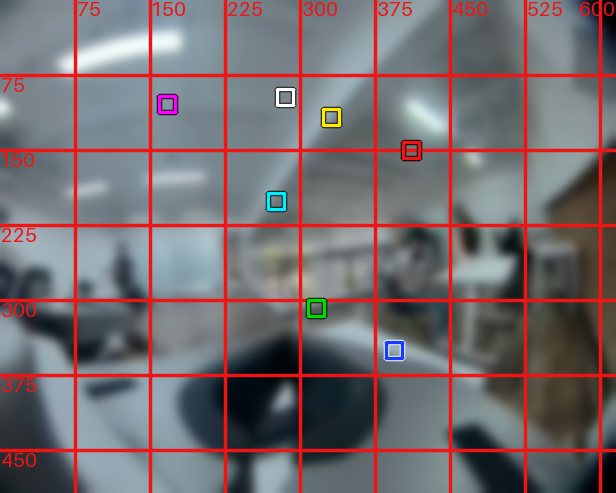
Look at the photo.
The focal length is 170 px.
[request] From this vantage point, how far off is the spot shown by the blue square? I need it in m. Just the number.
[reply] 0.47
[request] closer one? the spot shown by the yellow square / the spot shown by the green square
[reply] spot shown by the yellow square
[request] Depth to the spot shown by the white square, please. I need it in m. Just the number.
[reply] 1.68
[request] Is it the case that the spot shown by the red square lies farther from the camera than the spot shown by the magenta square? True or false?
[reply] True
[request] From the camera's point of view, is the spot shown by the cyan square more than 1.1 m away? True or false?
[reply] True
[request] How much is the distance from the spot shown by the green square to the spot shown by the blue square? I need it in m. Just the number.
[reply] 2.48
